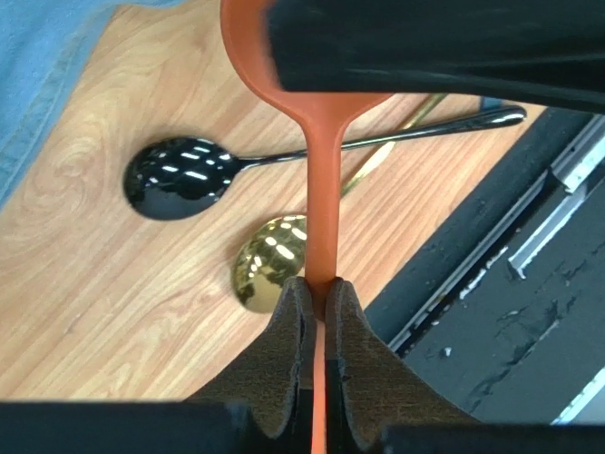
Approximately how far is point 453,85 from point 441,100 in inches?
9.25

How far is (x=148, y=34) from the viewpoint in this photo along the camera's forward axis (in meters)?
0.27

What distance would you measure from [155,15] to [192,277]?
129 millimetres

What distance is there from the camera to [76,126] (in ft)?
0.91

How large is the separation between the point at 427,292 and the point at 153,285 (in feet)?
0.52

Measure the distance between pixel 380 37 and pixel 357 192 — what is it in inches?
9.30

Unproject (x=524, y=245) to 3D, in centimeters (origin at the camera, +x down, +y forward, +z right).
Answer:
(1.1, 34.3, 13.2)

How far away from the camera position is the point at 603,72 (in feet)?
0.25

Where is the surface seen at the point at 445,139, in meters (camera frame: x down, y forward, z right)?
(-0.047, 0.316, 0.078)

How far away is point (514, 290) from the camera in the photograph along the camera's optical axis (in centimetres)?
34.9

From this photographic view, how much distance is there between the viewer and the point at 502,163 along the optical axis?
0.33m

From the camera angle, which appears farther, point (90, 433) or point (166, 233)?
point (166, 233)

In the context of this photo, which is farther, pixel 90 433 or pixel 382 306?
pixel 382 306

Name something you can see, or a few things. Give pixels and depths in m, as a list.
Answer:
- glossy black spoon (180,176): 0.274 m
- gold spoon (271,259): 0.291 m
- wooden table (78,296): 0.299 m
- slim orange plastic spoon (322,182): 0.131 m

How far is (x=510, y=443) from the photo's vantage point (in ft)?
0.10

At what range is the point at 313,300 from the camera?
12.7cm

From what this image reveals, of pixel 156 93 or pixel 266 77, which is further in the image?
pixel 156 93

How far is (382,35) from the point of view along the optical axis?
79 mm
